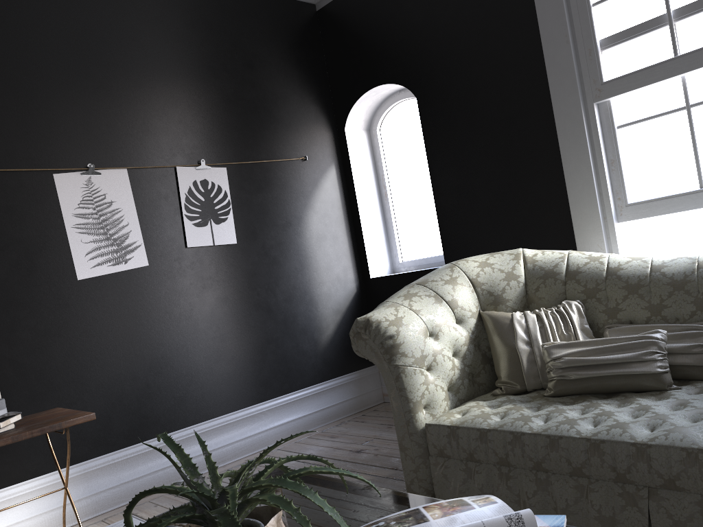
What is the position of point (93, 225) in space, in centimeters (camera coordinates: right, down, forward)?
(-162, -31, 381)

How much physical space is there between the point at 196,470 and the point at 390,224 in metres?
4.41

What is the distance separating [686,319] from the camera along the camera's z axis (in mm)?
2798

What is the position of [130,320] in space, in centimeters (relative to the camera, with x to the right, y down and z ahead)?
(-142, 29, 391)

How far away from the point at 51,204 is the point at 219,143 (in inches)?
51.1

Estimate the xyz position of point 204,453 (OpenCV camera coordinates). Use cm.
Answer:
(-27, 33, 112)

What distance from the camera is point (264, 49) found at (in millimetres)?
4886

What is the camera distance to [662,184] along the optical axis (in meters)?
3.44

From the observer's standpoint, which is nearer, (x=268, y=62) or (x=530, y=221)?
(x=530, y=221)

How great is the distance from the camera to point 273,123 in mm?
4863

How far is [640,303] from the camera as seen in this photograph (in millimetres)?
2948

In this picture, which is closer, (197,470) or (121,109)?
(197,470)

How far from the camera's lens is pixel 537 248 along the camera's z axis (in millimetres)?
4087

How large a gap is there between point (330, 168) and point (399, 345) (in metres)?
2.67

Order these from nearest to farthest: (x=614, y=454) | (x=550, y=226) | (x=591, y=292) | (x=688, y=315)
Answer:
(x=614, y=454)
(x=688, y=315)
(x=591, y=292)
(x=550, y=226)

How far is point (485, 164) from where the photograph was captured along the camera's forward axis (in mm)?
4297

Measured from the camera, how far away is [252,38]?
4819 mm

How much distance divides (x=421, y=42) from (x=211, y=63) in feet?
5.18

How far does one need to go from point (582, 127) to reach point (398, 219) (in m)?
2.06

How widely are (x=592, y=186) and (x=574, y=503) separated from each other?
6.63 ft

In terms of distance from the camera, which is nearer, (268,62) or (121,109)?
(121,109)

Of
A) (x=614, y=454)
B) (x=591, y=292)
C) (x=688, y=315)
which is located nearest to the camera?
(x=614, y=454)

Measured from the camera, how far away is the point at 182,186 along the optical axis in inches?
167
